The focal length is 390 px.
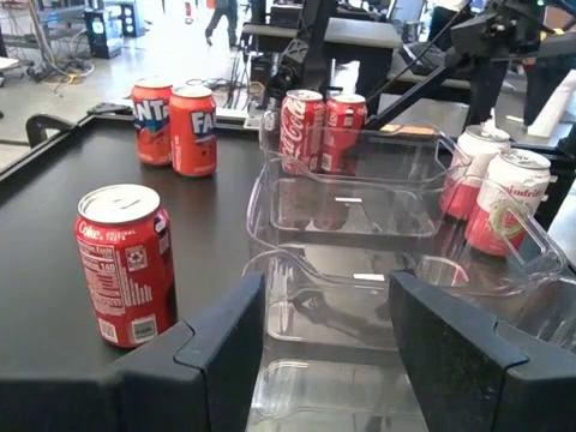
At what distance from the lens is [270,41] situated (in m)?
1.201

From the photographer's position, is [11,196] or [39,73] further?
[39,73]

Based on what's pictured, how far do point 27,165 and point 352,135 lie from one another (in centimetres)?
48.1

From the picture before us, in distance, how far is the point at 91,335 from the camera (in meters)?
0.335

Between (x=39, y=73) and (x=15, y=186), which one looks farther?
(x=39, y=73)

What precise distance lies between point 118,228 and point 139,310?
0.074 meters

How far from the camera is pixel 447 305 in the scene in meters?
0.079

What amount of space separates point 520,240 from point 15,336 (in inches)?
17.78

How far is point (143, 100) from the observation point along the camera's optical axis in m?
0.575

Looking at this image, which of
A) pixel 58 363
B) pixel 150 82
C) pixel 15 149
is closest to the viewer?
pixel 58 363

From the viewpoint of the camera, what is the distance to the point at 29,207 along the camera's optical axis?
1.622 ft

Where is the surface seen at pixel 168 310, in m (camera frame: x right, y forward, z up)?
(-0.100, 0.328, -0.079)

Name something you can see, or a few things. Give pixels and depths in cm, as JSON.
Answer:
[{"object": "trays", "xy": [388, 159], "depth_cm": 63.8}]

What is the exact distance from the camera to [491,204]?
0.447 metres

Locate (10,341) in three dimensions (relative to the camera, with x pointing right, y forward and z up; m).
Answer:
(-0.229, 0.325, -0.104)

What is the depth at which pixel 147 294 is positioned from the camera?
29.9cm

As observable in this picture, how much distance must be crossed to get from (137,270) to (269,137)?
17.66 inches

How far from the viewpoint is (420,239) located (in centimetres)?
48.3
